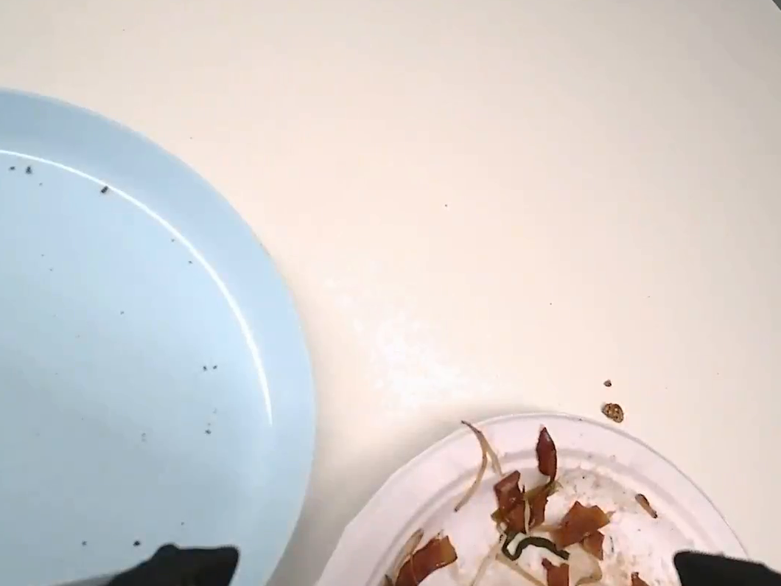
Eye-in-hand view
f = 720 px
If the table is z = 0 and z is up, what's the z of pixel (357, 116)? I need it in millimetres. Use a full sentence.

Pixel (357, 116) is 0 mm above the table.

